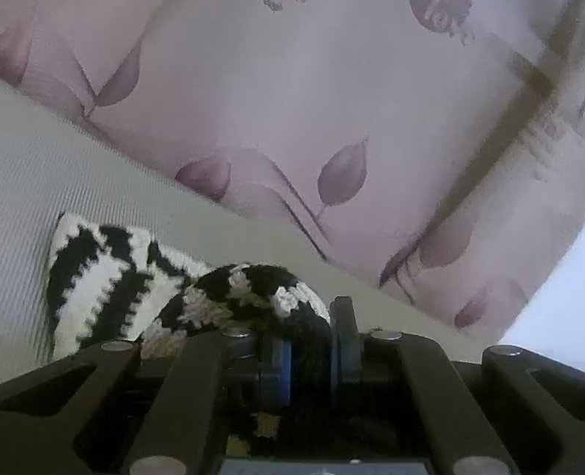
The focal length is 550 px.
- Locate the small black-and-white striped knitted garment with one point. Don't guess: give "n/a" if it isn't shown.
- <108, 286>
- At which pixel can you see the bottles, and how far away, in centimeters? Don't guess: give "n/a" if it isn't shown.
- n/a
